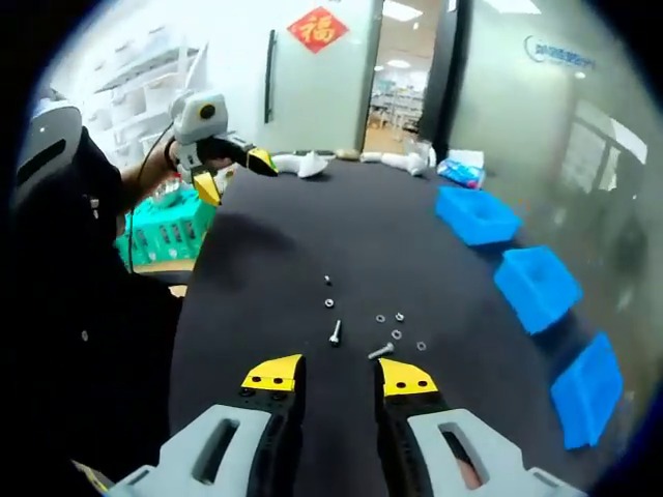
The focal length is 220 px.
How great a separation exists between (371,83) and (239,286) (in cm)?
170.3

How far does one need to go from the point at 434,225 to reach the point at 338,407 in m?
0.329

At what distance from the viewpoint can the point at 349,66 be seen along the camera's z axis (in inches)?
45.07

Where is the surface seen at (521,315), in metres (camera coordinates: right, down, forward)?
(0.244, 0.081, 0.216)

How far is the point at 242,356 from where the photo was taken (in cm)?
16.8

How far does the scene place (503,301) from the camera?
244 millimetres

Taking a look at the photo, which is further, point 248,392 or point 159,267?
point 159,267

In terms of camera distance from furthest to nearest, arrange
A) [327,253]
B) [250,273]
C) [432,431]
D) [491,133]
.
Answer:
[491,133] → [327,253] → [250,273] → [432,431]

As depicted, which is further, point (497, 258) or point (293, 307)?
point (497, 258)

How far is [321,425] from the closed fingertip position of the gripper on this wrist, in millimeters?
81

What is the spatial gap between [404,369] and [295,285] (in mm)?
169

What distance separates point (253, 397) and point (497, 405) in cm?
22.6

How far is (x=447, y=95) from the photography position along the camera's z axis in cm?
57.1

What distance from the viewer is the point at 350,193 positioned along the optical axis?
16.43 inches

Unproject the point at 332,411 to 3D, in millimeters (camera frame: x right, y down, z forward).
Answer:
(-8, 124, 143)

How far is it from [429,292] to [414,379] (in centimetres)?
18.4

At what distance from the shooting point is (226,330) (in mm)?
183

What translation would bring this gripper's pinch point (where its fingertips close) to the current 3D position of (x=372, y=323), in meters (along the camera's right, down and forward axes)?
(0.019, 0.012, 0.083)

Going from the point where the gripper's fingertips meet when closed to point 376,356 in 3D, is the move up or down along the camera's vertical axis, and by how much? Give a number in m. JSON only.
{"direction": "down", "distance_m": 0.036}

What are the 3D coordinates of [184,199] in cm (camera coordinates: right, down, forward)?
(-105.4, -38.0, 116.7)

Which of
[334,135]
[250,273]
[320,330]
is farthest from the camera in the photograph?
[334,135]

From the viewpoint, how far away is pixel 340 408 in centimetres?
14.5

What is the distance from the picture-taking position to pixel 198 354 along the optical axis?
0.158 m

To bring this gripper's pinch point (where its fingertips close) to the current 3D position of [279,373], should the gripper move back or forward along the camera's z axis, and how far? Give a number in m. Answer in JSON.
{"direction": "back", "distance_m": 0.045}

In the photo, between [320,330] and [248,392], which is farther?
[320,330]

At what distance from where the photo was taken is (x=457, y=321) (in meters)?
0.218

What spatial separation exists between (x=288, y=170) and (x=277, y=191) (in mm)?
93
